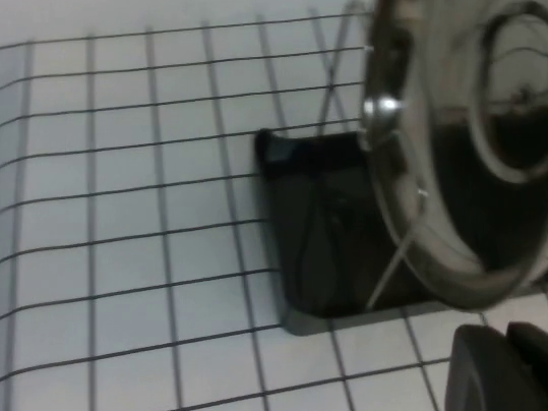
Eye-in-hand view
Q1. Is the spot at pixel (174, 179) at a shallower depth than the spot at pixel (170, 331)? True or false?
A1. False.

Q2. Is the spot at pixel (266, 148) at a shallower depth than the spot at pixel (38, 312)? True or false?
A2. False.

Q3. distance from camera to the spot at pixel (424, 392)?
A3. 14.9 inches.

